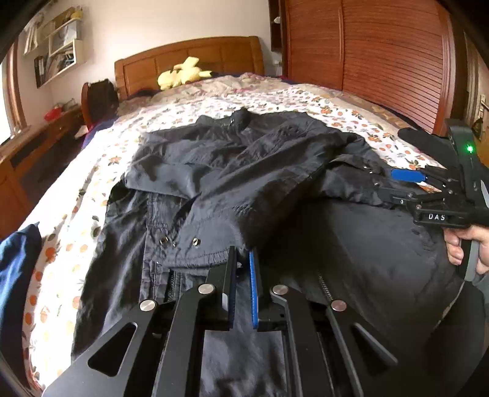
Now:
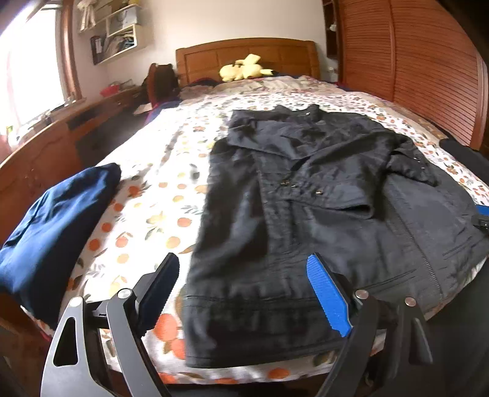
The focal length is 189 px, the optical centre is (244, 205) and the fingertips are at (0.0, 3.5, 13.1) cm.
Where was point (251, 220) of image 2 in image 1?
[120, 311]
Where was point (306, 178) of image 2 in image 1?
[187, 226]
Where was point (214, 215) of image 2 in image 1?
[87, 306]
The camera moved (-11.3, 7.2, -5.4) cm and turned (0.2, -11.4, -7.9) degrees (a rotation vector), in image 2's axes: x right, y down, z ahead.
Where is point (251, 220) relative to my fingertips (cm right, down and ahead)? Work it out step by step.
Match in image 1: (120, 311)
Lens distortion: too large to triangulate
Depth by eye: about 20.3 cm
Right of the camera = (x - centre x) * depth / focal length = (251 - 244) * 20.3 / 189 = 0.8 cm
Down from the camera = (y - centre y) * depth / focal length = (220 - 205) * 20.3 / 189 = 1.6 cm
Offset = (right, down, depth) - fingertips = (0.8, 1.6, 20.3) - (0.0, 3.5, 13.1) = (0.8, -1.9, 7.2) cm
Between the fingers? no
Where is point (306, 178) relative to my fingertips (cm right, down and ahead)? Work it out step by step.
Match in image 1: (187, 226)
Lens distortion: small
Without the rotation = (187, 226) rotated by (-0.2, 11.4, 7.9) degrees = (224, 221)
Disparity in x = 224 - 306 = -82 px
Pixels from centre = 224 - 244 = -20 px
Depth = (focal length * move right - pixels from centre * move ahead) / disparity = (189 * (-11.3) - (-20) * (-5.4)) / (-82) = (-2135.7 - 108) / (-82) = -2243.7 / (-82) = 27.4 cm
Right of the camera: about 9.4 cm
Down from the camera: about -4.1 cm
Offset = (right, down, depth) - fingertips = (9.4, -4.1, 27.4) - (0.0, 3.5, 13.1) = (9.4, -7.6, 14.3) cm
Between the fingers? no
